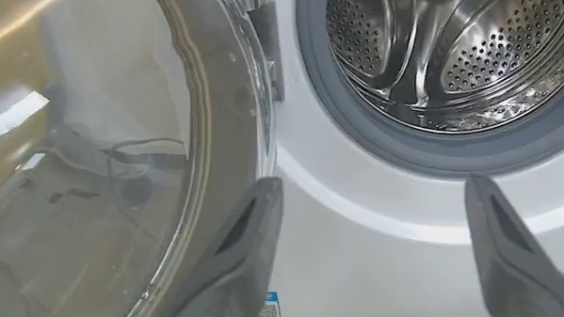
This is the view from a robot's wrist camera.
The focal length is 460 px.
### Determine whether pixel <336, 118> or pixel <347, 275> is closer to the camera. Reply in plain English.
In the comparison between pixel <336, 118> and pixel <347, 275>, the closer to the camera is pixel <336, 118>.

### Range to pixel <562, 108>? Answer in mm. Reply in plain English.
The distance between the lens and pixel <562, 108> is 439 millimeters.

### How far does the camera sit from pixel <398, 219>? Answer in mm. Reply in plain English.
The z-distance from the camera to pixel <398, 219> is 531 millimeters.

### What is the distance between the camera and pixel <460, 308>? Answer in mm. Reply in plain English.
The estimated depth of pixel <460, 308> from the camera is 560 millimeters.

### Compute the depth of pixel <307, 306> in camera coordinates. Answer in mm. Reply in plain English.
The depth at pixel <307, 306> is 615 millimeters.

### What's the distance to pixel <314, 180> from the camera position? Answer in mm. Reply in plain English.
In this image, the depth of pixel <314, 180> is roughly 528 millimeters.

